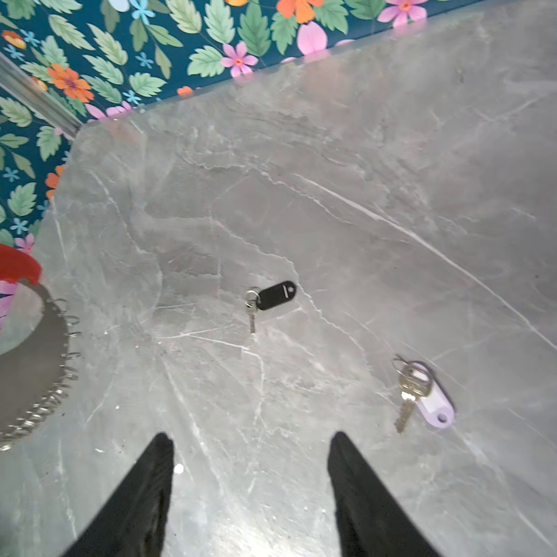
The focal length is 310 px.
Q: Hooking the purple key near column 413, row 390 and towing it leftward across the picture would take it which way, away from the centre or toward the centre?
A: toward the centre
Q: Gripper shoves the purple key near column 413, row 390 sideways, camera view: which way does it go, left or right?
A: right
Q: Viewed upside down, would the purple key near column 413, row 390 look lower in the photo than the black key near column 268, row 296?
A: no
